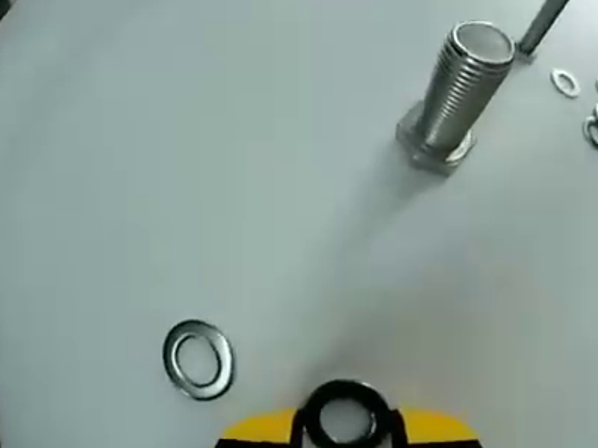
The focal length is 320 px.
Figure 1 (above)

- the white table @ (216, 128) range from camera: 153 millimeters
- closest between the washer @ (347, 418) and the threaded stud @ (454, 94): the threaded stud
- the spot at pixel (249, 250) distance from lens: 138 millimeters
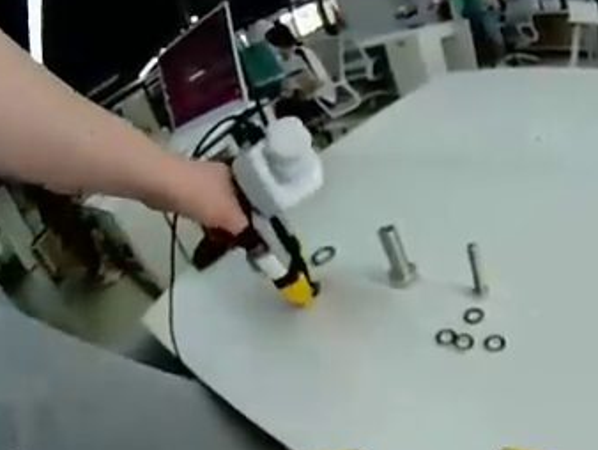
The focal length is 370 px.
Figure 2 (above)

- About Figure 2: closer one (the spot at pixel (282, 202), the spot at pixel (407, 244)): the spot at pixel (282, 202)
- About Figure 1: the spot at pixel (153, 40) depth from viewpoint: 179 millimeters
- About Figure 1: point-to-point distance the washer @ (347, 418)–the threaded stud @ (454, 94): 129 millimeters
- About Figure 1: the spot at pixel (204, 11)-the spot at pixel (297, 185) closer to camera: the spot at pixel (297, 185)
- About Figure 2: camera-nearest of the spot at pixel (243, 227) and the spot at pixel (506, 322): the spot at pixel (506, 322)
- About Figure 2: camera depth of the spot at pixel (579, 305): 252 millimeters
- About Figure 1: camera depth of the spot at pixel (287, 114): 147 millimeters
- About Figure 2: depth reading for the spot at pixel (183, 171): 316 millimeters
